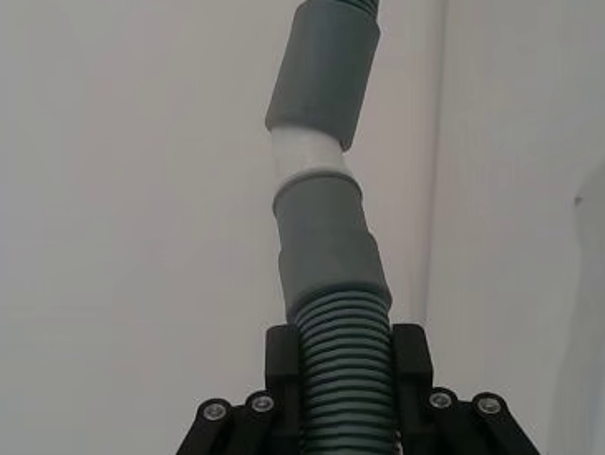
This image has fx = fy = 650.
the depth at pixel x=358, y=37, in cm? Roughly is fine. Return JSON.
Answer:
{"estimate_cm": 18}
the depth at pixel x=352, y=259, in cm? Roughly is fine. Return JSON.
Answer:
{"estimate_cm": 15}
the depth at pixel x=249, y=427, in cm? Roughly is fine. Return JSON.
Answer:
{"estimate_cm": 13}
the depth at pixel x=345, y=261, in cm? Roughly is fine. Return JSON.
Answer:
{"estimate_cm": 15}
